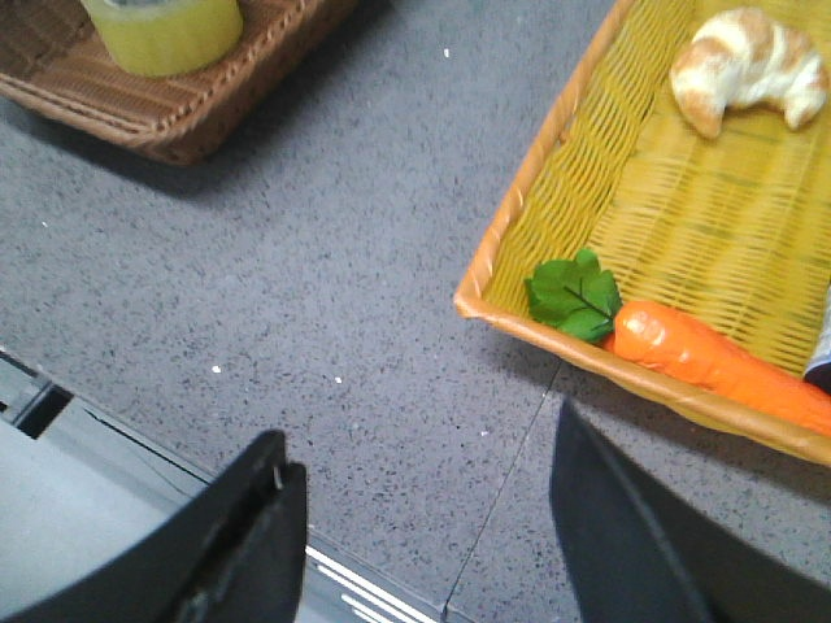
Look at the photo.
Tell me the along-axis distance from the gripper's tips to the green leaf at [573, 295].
About 21.5 cm along the axis.
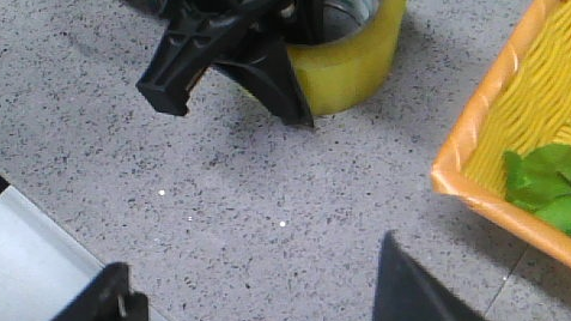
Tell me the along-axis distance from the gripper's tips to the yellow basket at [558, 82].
About 21.6 cm along the axis.
